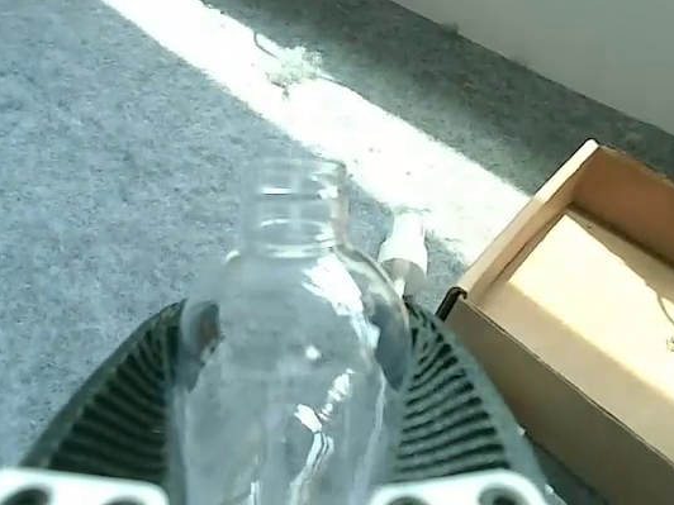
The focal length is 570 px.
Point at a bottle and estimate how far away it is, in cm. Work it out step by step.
Pixel: (294, 341)
Opposite edges: (179, 332), (408, 332)
Apparent size = 408 - 179 = 229 px
Physical size: about 4.4 cm
Depth = focal length * physical size / apparent size = 570 * 4.4 / 229 = 11.0 cm
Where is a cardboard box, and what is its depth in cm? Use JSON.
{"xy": [578, 311], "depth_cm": 26.7}
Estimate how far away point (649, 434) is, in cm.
22.8
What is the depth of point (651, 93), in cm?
39.4
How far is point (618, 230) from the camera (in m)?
0.312
